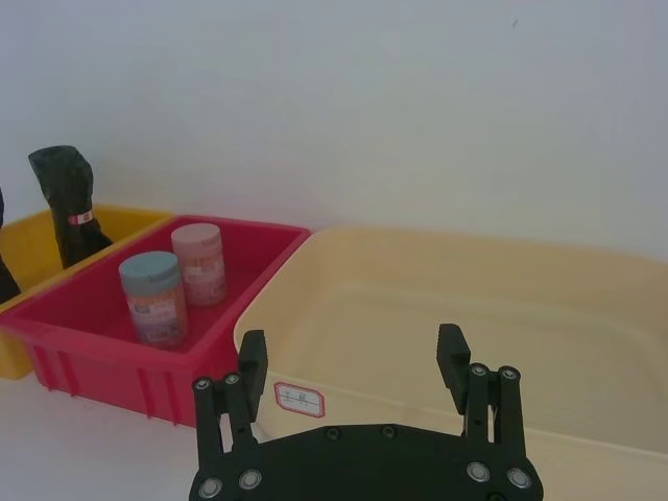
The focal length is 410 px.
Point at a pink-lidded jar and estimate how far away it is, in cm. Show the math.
Position in the image: (195, 242)
Endpoints: (193, 223), (209, 304)
Apparent size = √((209 − 193)² + (304 − 223)²) = 83 px
True size ≈ 8.9 cm
Distance = focal length × true size / apparent size = 410 × 8.9 / 83 = 44.0 cm
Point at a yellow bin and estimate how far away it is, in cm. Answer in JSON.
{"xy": [28, 247], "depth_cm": 50.2}
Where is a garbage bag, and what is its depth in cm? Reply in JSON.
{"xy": [64, 172], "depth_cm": 42.0}
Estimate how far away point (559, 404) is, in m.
0.316
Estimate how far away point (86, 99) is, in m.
0.501
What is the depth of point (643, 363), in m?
0.341
